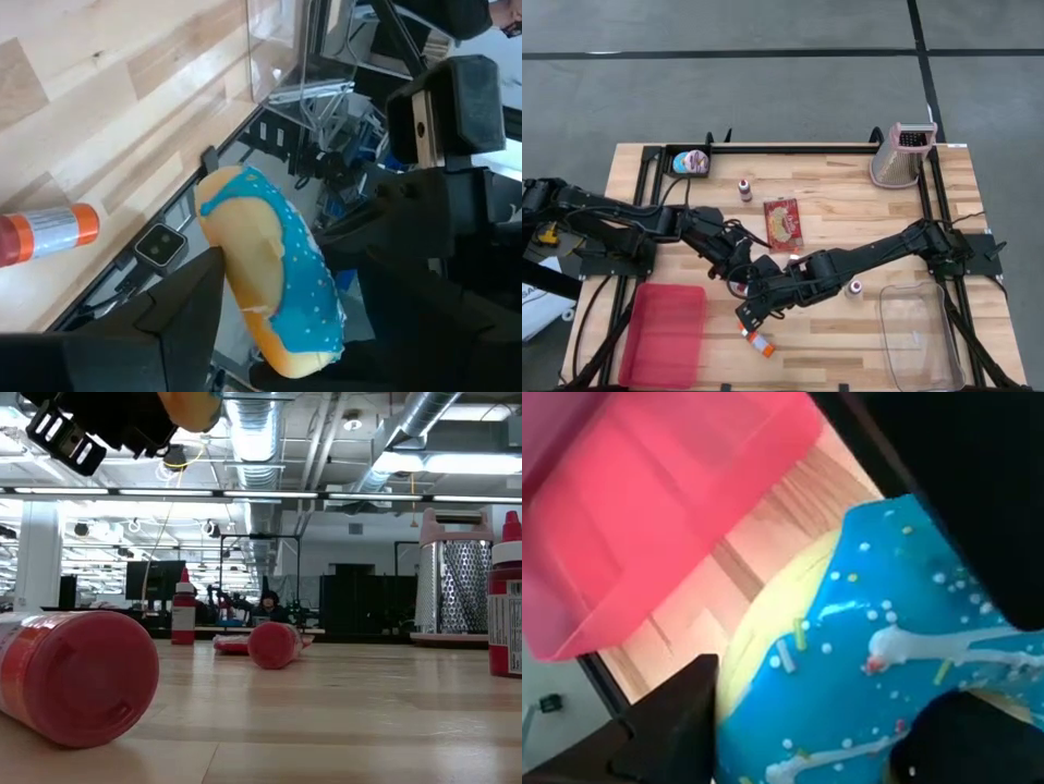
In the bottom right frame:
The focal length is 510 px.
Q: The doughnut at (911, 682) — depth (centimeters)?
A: 8.0 cm from the camera.
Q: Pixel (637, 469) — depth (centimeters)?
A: 39.6 cm from the camera.
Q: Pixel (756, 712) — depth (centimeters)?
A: 8.3 cm from the camera.
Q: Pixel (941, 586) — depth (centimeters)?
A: 7.6 cm from the camera.
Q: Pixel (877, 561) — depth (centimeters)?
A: 7.9 cm from the camera.
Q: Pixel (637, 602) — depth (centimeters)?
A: 35.2 cm from the camera.
